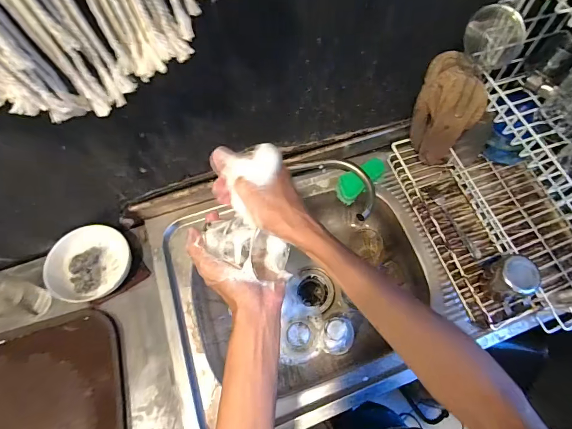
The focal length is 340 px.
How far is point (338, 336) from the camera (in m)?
0.709
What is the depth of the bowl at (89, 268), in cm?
68.5
